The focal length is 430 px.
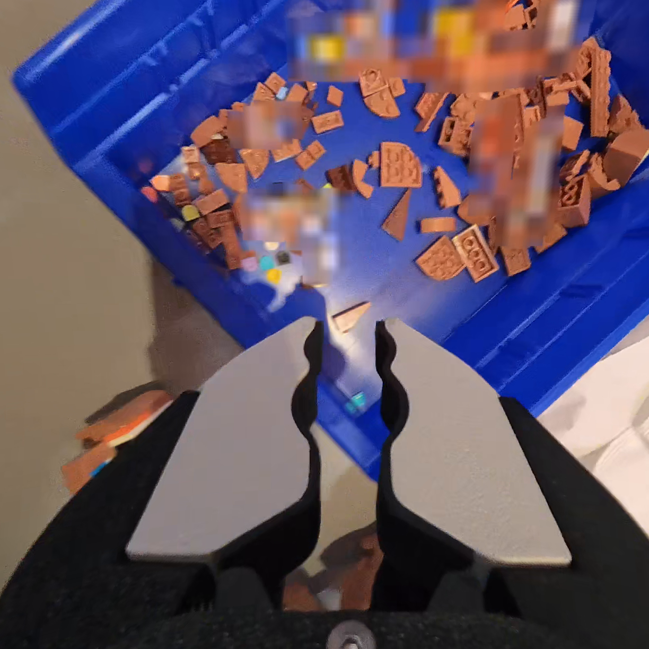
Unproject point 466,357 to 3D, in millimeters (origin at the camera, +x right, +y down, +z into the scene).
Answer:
(82, 20, 237)

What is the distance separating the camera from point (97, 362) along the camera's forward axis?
25.1cm

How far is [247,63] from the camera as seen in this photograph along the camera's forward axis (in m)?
0.219

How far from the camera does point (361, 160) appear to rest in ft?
0.813

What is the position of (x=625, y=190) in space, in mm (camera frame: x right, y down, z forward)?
(189, -82, 260)

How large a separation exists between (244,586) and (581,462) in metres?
0.271

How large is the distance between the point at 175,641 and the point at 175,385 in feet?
0.719

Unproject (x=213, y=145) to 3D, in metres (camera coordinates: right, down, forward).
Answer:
(-0.057, -0.094, 0.237)

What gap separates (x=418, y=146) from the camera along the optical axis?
25.8 cm

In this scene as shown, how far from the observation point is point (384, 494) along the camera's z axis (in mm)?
71

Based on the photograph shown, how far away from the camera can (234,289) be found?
0.210 m

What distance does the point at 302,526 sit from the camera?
7.0 centimetres

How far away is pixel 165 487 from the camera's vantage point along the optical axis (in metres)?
0.073

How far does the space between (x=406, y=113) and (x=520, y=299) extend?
128mm

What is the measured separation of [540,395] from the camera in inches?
6.97
